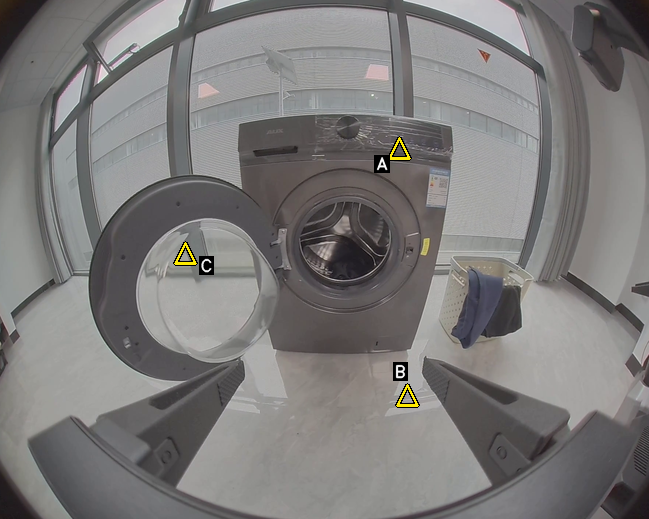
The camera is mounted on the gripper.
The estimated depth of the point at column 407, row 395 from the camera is 54 cm.
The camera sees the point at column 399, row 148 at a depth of 42 cm.
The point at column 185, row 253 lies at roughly 30 cm from the camera.
